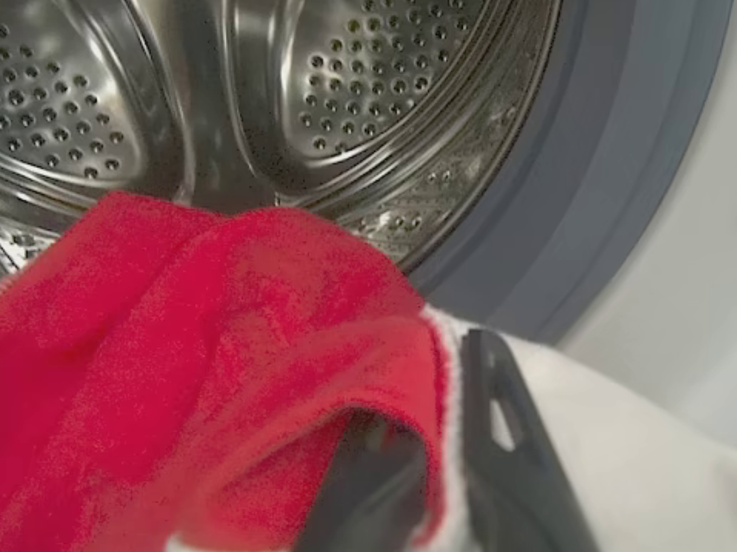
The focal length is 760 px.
depth reading for the spot at [606, 280]: 24.1 centimeters
depth reading for the spot at [310, 129]: 54.7 centimeters
depth reading for the spot at [390, 25]: 51.8 centimeters
depth reading for the spot at [608, 334]: 25.6 centimeters
depth reading for the spot at [696, 339]: 25.9 centimeters
depth reading for the spot at [677, 231]: 23.4 centimeters
d(the spot at [670, 28], the spot at [390, 25]): 35.2 centimeters
